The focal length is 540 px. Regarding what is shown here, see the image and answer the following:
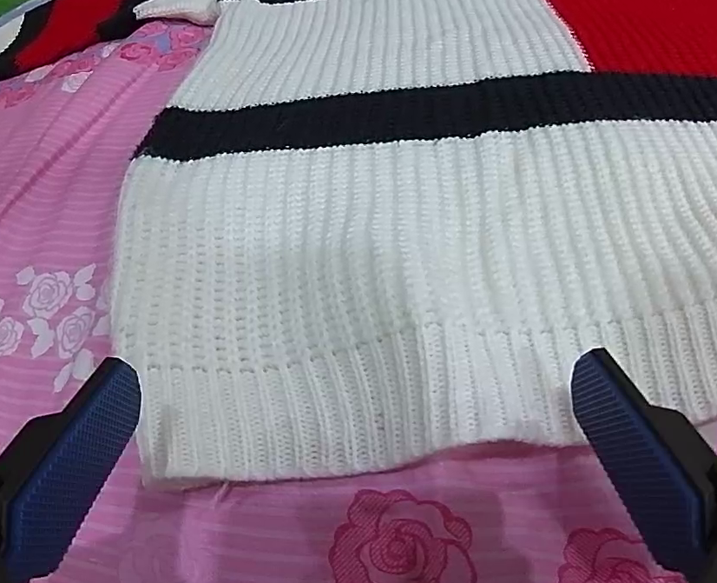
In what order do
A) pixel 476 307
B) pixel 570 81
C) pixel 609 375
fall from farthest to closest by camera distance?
pixel 570 81 → pixel 476 307 → pixel 609 375

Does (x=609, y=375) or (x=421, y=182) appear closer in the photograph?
(x=609, y=375)

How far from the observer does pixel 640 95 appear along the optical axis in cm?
21.1

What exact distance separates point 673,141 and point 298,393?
0.18 m

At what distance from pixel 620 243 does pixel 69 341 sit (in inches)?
7.79

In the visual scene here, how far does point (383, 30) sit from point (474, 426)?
0.762 ft

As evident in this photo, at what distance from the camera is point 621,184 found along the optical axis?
0.587 feet

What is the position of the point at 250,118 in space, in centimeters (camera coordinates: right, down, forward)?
(-5.1, -8.0, 23.8)

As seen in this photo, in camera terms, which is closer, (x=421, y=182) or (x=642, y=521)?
(x=642, y=521)

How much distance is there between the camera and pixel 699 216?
0.537ft

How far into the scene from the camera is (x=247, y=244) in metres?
0.19

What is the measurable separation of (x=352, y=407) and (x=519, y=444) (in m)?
0.05

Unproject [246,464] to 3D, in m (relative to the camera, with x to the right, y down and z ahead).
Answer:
(-0.030, 0.048, 0.139)

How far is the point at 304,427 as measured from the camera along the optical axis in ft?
0.48

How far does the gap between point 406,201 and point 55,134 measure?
0.21m

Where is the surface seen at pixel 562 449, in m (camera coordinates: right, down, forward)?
(0.053, 0.043, 0.131)

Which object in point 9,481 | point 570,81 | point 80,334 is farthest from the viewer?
point 570,81

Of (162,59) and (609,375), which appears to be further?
(162,59)

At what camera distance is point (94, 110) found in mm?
279

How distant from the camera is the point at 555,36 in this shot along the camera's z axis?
9.96 inches

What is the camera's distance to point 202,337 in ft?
0.54

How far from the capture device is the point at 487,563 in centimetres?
11.6

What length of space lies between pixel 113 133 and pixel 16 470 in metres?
0.24
